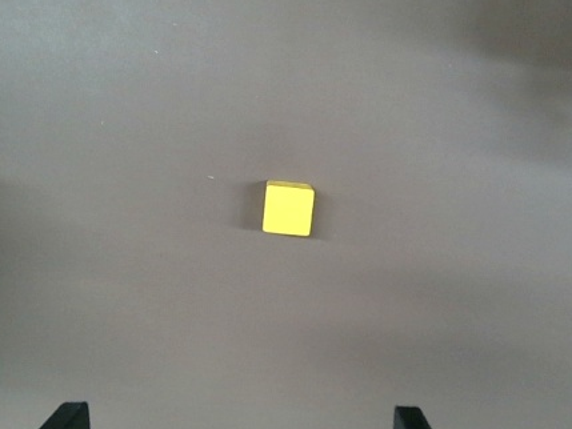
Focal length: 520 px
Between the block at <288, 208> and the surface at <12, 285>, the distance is 33.7 centimetres.
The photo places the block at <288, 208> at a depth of 53.6 centimetres.
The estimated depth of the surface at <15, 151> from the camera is 56.3 centimetres.
